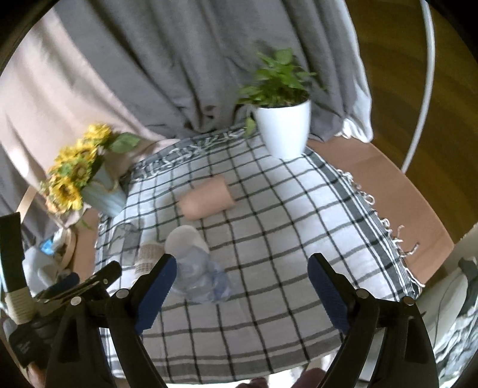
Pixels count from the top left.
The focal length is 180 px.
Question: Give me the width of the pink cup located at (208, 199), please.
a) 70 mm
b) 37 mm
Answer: a) 70 mm

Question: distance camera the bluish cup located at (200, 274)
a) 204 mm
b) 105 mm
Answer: a) 204 mm

